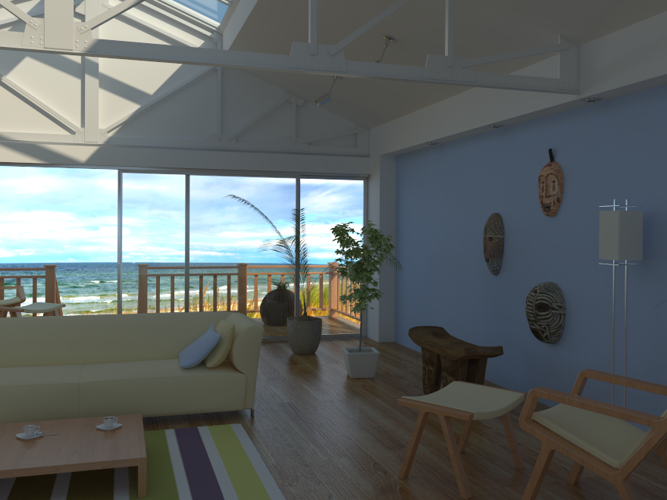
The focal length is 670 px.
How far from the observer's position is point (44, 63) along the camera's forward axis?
7110 millimetres

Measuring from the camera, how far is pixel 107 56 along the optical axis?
3.53 m

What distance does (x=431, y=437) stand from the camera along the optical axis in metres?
4.31

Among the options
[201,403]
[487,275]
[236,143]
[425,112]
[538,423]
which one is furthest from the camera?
[236,143]

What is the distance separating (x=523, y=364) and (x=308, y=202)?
3.53m

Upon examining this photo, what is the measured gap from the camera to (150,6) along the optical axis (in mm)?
7361

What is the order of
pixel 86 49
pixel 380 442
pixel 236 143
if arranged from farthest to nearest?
1. pixel 236 143
2. pixel 380 442
3. pixel 86 49

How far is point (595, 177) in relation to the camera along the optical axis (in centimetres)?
458

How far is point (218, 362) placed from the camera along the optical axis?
15.2 feet

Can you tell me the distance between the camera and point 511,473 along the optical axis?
3694mm

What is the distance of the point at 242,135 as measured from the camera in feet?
25.5

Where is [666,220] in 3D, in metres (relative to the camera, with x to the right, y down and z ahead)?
(1.98, -0.17, 3.99)

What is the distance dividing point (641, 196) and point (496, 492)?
80.5 inches

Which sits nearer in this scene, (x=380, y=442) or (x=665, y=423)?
(x=665, y=423)

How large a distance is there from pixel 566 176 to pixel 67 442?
370 centimetres

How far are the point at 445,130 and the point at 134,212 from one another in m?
3.51

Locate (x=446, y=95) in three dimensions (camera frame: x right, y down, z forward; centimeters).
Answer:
(104, -142, 617)

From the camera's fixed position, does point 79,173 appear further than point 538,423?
Yes

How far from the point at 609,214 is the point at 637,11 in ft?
3.88

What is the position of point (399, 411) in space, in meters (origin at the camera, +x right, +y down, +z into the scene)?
(0.48, 1.18, 4.92)

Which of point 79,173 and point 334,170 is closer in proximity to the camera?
point 334,170

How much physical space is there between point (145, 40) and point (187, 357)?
4.26m

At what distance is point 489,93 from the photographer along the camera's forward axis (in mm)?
5516
